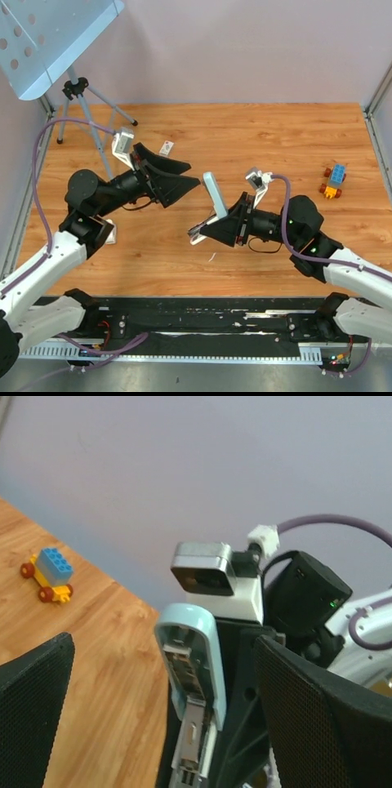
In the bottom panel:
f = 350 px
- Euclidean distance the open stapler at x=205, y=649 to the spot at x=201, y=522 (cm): 62.5
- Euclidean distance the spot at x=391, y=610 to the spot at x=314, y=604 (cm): 18.2
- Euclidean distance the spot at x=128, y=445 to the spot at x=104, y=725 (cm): 56.2
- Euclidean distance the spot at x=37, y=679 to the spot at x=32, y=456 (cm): 83.3
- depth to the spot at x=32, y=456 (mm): 788
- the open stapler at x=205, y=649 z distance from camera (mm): 182
